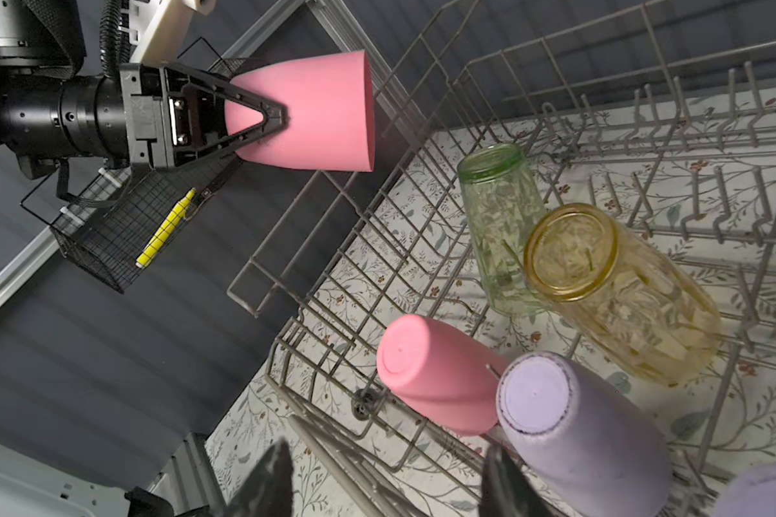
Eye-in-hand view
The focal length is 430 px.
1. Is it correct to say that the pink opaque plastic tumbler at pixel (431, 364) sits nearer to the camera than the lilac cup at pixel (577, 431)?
no
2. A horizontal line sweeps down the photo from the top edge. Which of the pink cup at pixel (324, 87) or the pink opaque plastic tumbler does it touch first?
the pink cup
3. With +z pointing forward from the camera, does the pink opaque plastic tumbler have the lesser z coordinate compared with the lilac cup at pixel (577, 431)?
no
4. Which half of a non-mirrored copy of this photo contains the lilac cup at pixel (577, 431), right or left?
right
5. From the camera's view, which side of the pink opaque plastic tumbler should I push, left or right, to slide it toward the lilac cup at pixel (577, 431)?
left
